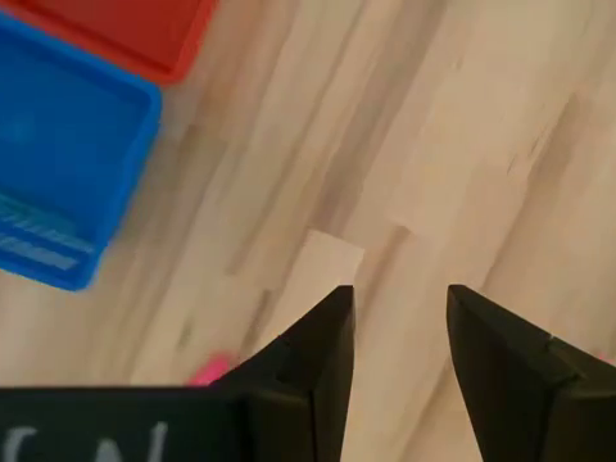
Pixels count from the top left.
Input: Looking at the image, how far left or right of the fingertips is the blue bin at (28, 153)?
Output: 21.2 centimetres to the left
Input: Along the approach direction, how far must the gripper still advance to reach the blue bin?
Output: 14.9 centimetres
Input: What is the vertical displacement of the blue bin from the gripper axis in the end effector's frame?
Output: 1.7 centimetres up
